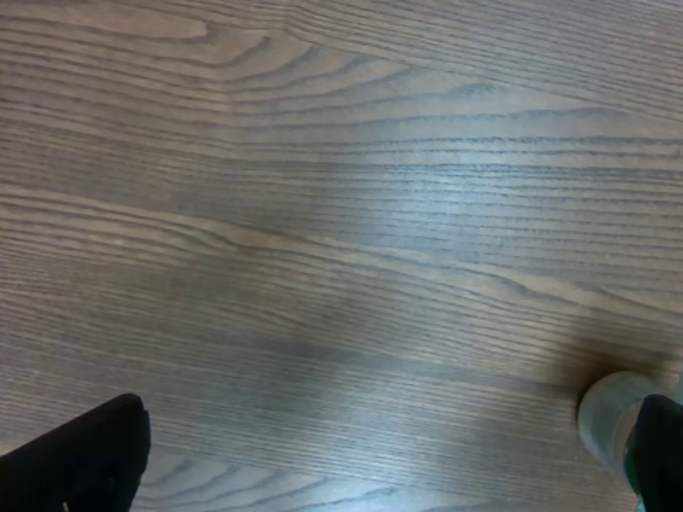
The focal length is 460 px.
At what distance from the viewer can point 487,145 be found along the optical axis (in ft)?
0.980

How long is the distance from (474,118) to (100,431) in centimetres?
27.8

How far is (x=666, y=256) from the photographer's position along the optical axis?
0.301 metres

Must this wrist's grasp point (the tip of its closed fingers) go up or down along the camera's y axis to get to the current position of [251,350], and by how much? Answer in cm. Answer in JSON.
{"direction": "down", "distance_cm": 2.9}

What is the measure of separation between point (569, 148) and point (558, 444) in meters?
0.207

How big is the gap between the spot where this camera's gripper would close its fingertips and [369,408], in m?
0.232

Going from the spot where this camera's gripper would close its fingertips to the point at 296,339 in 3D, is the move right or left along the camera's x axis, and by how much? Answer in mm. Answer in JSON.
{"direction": "left", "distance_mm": 37}

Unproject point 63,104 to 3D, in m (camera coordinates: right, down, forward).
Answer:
(-0.173, -0.095, 0.305)

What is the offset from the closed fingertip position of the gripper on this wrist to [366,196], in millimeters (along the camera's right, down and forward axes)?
(9, -73, 209)

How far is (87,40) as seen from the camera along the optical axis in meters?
0.302

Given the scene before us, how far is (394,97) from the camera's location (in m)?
0.298

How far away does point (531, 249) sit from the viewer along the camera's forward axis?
30.3 cm

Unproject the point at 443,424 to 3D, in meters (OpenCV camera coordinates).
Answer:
(0.071, 0.117, 0.315)

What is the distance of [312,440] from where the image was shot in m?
0.319

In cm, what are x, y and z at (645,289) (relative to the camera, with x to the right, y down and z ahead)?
(21.2, 2.3, 30.3)

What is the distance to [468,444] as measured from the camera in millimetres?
316

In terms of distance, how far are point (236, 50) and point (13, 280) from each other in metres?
0.206

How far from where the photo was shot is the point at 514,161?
0.981 ft

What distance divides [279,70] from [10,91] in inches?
6.57

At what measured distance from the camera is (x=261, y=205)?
1.006 ft

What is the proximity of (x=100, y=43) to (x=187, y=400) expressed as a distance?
23.5cm

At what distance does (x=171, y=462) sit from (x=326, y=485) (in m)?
0.106
